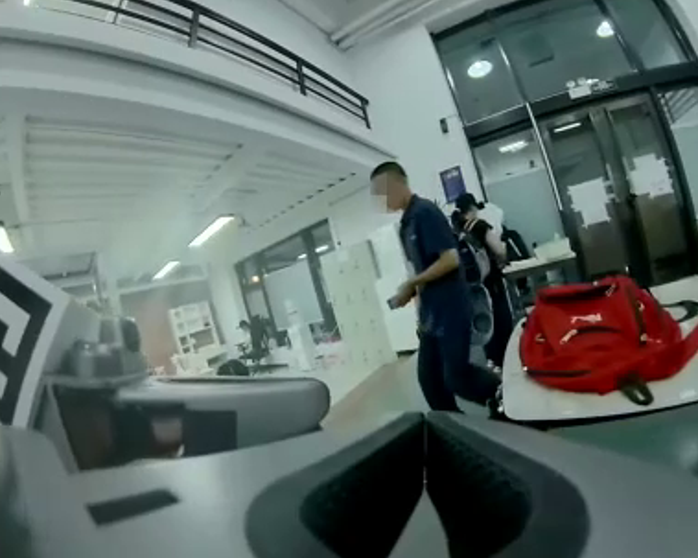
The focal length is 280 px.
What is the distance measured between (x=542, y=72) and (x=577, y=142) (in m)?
1.07

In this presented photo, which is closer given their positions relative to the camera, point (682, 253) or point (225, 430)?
point (225, 430)

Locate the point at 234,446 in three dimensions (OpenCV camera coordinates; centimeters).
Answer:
(-5.6, 7.5, 11.9)

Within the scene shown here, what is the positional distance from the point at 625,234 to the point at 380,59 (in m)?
4.16

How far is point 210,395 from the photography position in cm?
12.0

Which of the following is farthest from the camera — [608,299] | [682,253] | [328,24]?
[328,24]

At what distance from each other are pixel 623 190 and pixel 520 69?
2098 mm

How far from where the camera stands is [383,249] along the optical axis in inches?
138.03

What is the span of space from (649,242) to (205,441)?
403.9 cm

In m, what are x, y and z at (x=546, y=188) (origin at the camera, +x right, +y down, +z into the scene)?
(2.354, -1.140, 2.745)

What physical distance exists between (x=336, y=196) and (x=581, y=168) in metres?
3.40

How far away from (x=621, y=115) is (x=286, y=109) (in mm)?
3793

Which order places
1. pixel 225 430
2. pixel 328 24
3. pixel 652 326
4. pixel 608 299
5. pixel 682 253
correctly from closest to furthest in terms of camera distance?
pixel 225 430 → pixel 652 326 → pixel 608 299 → pixel 682 253 → pixel 328 24

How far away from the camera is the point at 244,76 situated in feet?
6.54

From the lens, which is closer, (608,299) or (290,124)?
(608,299)

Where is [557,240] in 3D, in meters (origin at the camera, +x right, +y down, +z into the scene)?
(1.878, -0.366, 2.067)

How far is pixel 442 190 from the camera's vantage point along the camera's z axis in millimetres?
3258

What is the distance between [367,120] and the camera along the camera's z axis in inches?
142.61

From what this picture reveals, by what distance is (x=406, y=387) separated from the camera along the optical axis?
8.242 feet

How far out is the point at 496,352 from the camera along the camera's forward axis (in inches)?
79.32

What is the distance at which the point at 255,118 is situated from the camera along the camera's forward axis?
2147mm

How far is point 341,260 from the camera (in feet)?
12.54
